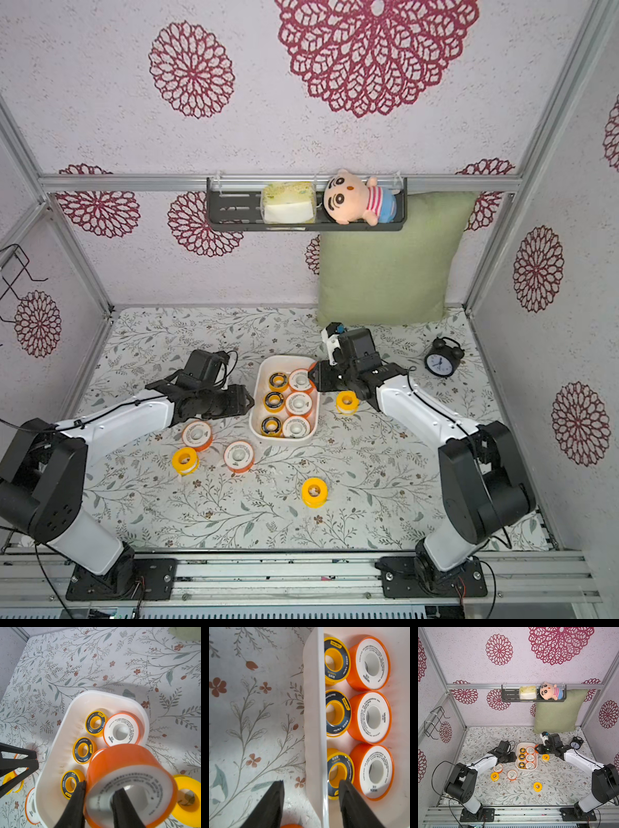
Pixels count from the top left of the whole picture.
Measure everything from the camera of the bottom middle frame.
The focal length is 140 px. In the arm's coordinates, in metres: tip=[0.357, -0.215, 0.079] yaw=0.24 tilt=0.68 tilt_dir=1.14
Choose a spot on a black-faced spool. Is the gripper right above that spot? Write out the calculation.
Black-faced spool: at (338, 773)
Going straight down, the gripper lands at: (287, 759)
Error right in the picture ≈ 0.065 m
Error up in the picture ≈ -0.023 m
Picture right, in the arm's axes = (cos(yaw), sin(yaw)) = (cos(0.24), sin(0.24)) = (0.971, 0.238)
Picture up, in the arm's axes = (-sin(yaw), cos(yaw)) = (-0.238, 0.971)
Move = error right * picture right + error up * picture up = 0.065 * (0.971, 0.238) + (-0.023) * (-0.238, 0.971) = (0.069, -0.007) m
Goal = tip + move = (0.357, -0.215) + (0.069, -0.007) = (0.426, -0.222) m
Distance to move = sqrt(0.069^2 + (-0.007)^2) = 0.069 m
Lined up (within 0.02 m)? 0.069 >= 0.02, so no
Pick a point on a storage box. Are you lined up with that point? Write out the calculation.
Storage box: at (406, 716)
Going straight down, the gripper lands at: (287, 759)
Error right in the picture ≈ 0.167 m
Error up in the picture ≈ 0.047 m
Picture right, in the arm's axes = (cos(yaw), sin(yaw)) = (cos(0.24), sin(0.24)) = (0.971, 0.238)
Picture up, in the arm's axes = (-sin(yaw), cos(yaw)) = (-0.238, 0.971)
Move = error right * picture right + error up * picture up = 0.167 * (0.971, 0.238) + 0.047 * (-0.238, 0.971) = (0.151, 0.085) m
Goal = tip + move = (0.357, -0.215) + (0.151, 0.085) = (0.508, -0.130) m
Distance to move = sqrt(0.151^2 + 0.085^2) = 0.173 m
Lined up (within 0.02 m)? 0.173 >= 0.02, so no
